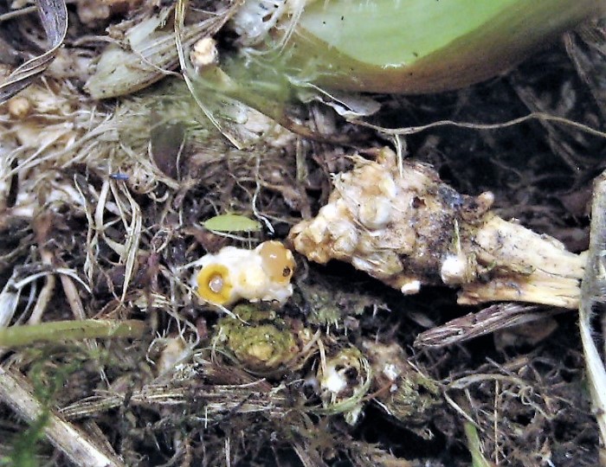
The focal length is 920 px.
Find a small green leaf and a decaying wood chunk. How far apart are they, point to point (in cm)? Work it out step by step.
Small green leaf: pixel (232, 223), depth ≈ 5.6 cm
Decaying wood chunk: pixel (435, 237), depth ≈ 5.4 cm
Gap across the image ≈ 1.2 cm
Depth gap = 5.6 - 5.4 = 0.2 cm
Distance = √(gap across the image² + depth gap²) = √(1.2² + 0.2²) = 1.2 cm
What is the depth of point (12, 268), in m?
0.058
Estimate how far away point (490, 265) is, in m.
0.054
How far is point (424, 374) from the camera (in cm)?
5.7
